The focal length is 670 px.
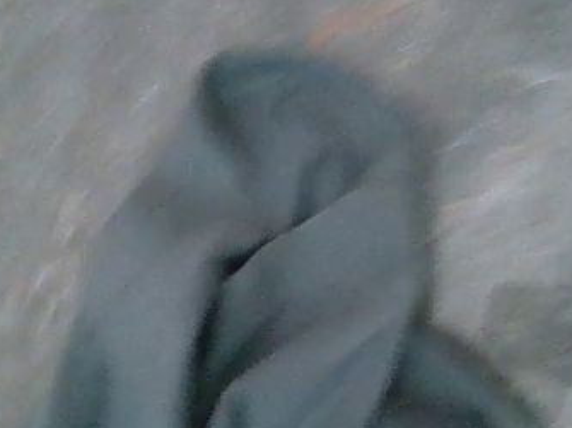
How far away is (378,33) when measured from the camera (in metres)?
0.246

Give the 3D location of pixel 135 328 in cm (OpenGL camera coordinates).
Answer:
(-5.4, -4.2, -24.0)

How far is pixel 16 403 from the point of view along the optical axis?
12.97 inches

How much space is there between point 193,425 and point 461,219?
4.66 inches

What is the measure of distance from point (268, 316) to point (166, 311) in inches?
1.44

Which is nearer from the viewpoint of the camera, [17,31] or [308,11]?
[308,11]

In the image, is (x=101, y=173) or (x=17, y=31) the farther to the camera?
(x=17, y=31)

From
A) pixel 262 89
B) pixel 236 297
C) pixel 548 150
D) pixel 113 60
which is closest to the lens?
pixel 548 150

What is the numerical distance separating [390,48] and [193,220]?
94 millimetres

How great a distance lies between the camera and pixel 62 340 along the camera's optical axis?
315 mm

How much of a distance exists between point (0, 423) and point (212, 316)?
17.0cm

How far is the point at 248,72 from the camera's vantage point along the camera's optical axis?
27.1 centimetres

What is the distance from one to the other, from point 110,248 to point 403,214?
110mm

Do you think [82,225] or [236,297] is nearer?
[236,297]

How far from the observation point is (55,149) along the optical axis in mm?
318

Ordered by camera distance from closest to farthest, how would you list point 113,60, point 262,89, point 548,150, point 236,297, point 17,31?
point 548,150 → point 236,297 → point 262,89 → point 113,60 → point 17,31

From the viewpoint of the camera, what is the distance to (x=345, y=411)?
21.9 centimetres

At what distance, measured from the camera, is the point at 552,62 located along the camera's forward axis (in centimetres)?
21.8

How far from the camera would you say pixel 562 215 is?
0.215 metres

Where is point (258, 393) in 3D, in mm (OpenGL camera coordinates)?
(-10, -63, -229)

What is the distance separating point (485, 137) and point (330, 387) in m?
0.100

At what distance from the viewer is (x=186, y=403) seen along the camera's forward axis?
230mm

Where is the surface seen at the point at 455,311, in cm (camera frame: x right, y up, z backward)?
(5.9, -3.4, -23.1)
